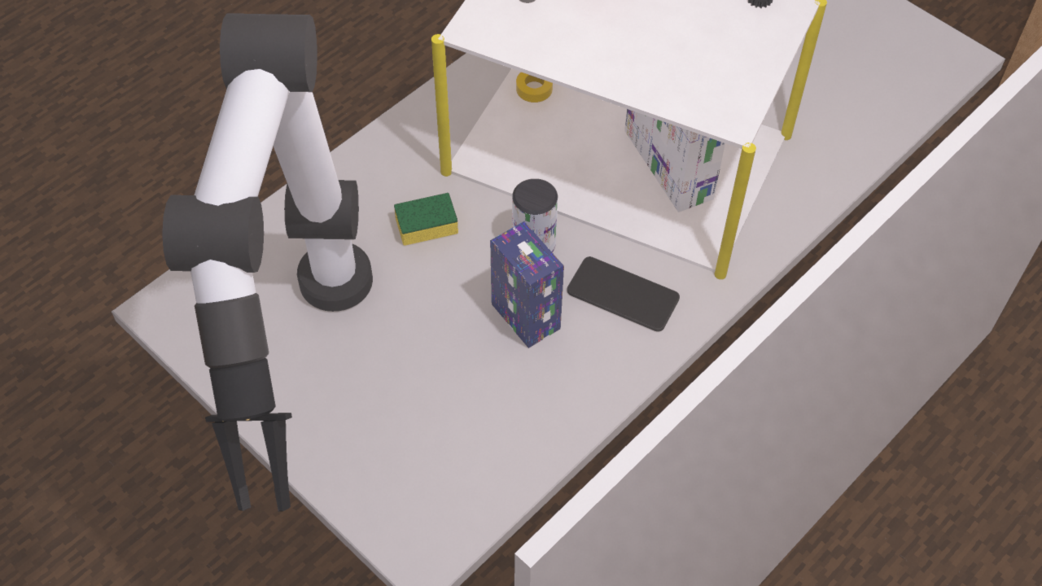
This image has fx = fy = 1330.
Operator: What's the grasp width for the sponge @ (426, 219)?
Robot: My estimate is 0.3 ft.
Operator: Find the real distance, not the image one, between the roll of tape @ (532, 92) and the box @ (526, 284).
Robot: 1.6 ft
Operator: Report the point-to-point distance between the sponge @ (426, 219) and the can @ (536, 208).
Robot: I'd say 0.6 ft.
